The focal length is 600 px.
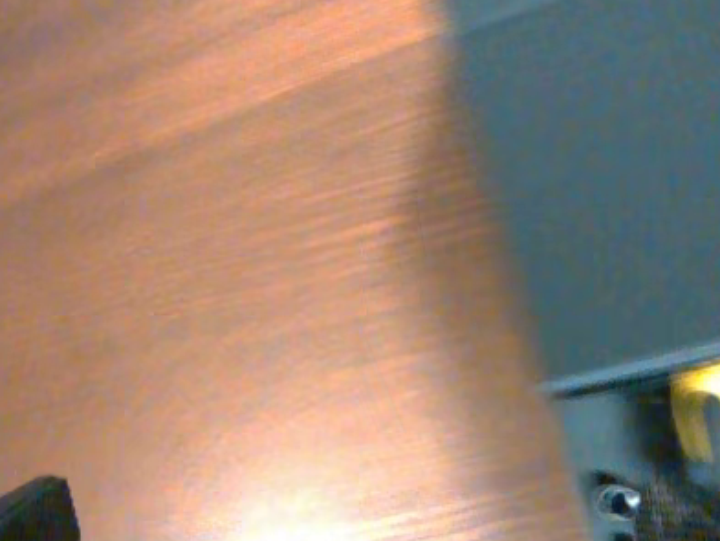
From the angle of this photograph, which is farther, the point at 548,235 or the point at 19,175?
the point at 19,175

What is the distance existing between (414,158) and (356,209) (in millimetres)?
41

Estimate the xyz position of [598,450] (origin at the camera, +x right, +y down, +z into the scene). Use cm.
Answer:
(12.0, 9.1, 29.5)

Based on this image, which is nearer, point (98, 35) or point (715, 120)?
point (715, 120)

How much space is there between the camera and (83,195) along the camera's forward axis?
36.7 centimetres

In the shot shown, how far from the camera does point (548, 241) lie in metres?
0.243

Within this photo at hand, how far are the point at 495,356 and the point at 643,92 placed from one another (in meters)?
0.141

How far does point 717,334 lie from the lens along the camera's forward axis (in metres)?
0.208

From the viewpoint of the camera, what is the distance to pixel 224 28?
336 millimetres

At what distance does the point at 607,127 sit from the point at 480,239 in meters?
0.082

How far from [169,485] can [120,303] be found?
0.117 meters

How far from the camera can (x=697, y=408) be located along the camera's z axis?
0.248 meters

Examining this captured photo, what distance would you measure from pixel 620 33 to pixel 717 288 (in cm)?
12.5

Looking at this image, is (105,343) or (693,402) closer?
(693,402)

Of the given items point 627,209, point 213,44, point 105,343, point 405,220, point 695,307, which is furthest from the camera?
point 105,343

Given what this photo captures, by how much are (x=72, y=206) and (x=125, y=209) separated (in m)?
0.038

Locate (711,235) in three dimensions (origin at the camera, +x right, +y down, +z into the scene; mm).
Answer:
(131, -13, 221)

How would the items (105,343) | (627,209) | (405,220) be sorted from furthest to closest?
(105,343) > (405,220) > (627,209)

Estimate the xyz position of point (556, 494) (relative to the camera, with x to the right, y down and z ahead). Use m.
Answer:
(0.102, 0.117, 0.304)

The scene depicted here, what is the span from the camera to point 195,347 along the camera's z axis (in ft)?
1.159

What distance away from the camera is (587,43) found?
0.271 meters

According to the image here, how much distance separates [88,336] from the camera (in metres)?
0.372

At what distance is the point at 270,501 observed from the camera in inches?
13.65
